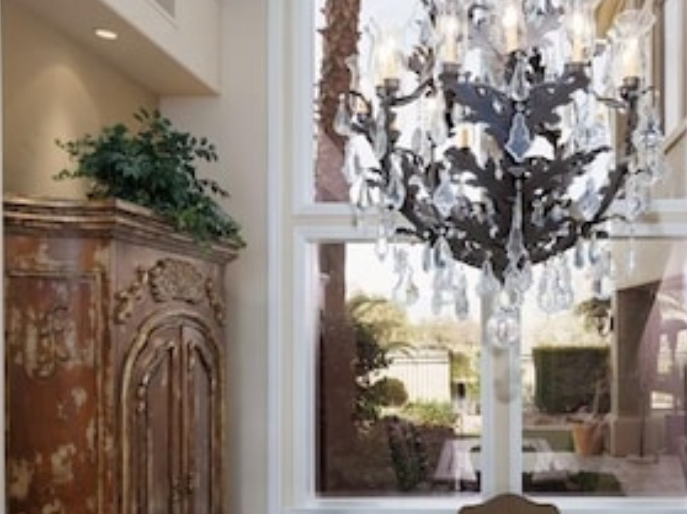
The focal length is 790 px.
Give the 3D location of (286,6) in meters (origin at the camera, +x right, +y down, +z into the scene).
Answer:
(-0.31, -1.50, 5.03)

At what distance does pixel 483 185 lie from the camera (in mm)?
2342

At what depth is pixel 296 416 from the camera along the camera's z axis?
482cm

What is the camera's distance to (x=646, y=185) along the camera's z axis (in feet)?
7.37

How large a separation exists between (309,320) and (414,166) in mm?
2651

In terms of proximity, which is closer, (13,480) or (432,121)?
(432,121)

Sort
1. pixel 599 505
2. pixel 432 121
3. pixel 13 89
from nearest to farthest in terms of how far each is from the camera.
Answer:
pixel 432 121
pixel 13 89
pixel 599 505

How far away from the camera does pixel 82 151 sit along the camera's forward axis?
13.4 feet

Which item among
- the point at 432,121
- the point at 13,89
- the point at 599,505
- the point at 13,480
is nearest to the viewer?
the point at 432,121

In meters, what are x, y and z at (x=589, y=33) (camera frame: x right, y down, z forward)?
(0.71, -0.64, 2.22)

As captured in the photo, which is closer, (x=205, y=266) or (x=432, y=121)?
(x=432, y=121)

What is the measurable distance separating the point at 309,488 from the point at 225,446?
0.63 metres

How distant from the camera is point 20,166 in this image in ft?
12.3

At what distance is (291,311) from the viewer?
16.0 feet

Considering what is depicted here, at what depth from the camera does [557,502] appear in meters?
4.56

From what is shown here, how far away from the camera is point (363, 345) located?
4.92 metres

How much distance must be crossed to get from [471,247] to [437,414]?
253 centimetres

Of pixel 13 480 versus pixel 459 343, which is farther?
pixel 459 343

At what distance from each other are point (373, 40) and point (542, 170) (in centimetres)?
68

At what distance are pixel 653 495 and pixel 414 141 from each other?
10.6ft

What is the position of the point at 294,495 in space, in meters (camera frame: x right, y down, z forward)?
(-0.29, 1.46, 4.79)

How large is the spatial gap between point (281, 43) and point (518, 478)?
3020mm

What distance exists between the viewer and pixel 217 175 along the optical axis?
5.00m
